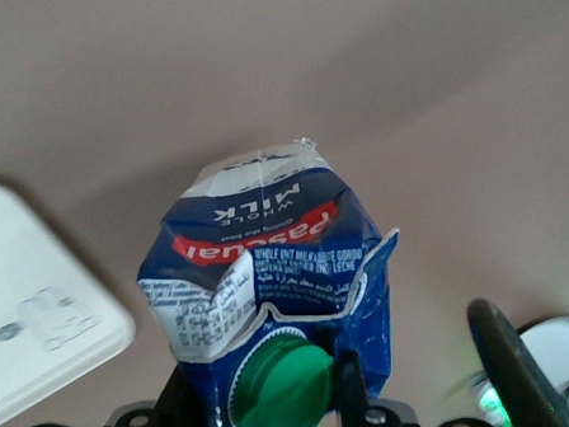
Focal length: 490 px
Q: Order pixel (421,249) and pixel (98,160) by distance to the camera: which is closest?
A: Pixel (98,160).
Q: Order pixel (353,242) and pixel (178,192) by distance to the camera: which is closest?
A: Pixel (353,242).
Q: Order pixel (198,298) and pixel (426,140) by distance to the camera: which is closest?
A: Pixel (198,298).
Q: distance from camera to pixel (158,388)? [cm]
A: Roughly 55.5 cm.
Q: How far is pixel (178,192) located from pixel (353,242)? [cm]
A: Roughly 33.0 cm.
